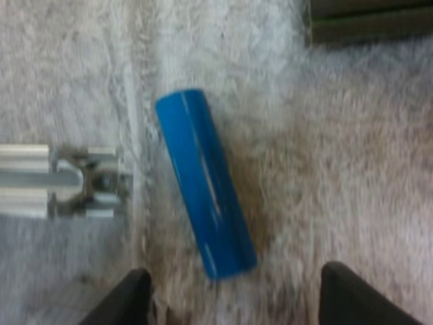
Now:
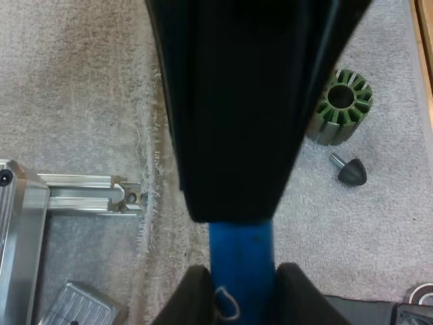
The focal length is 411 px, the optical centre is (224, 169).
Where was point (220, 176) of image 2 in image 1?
moved
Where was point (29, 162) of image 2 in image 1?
out of view
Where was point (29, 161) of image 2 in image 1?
out of view
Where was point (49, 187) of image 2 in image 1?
out of view
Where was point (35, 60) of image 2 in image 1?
out of view
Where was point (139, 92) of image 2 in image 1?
out of view
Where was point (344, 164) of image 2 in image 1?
out of view
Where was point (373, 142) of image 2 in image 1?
out of view
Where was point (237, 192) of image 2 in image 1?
moved
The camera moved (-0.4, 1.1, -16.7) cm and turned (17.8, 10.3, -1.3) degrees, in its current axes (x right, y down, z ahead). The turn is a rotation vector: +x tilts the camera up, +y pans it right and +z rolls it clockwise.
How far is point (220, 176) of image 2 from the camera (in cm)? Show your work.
Same point in image 1: it moved, so can't triangulate
Estimated depth ≈ 7.5 cm
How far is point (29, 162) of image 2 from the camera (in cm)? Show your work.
Same point in image 1: out of view, so can't triangulate
Estimated depth ≈ 30.7 cm
